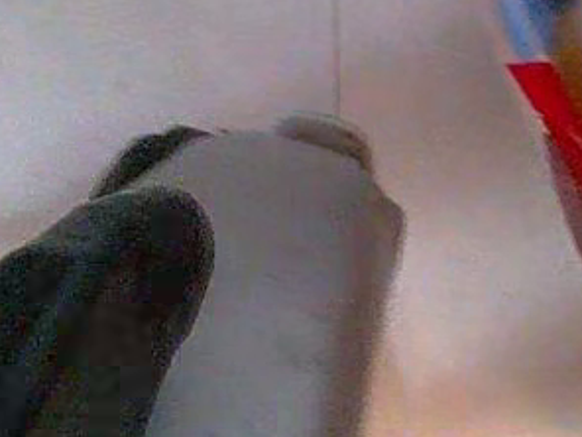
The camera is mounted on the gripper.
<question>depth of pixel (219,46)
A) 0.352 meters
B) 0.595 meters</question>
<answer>B</answer>
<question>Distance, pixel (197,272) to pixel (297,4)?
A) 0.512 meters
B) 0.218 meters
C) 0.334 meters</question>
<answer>A</answer>
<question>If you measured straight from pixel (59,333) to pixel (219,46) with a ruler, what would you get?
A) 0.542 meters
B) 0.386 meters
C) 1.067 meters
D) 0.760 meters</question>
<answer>A</answer>
